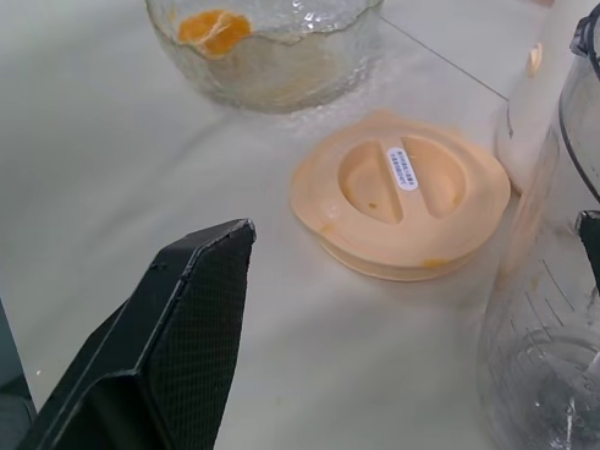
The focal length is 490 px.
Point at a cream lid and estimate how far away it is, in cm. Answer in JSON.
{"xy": [397, 196], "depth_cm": 29.3}
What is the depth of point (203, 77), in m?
0.37
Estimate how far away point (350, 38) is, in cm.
36.3
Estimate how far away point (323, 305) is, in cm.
26.3
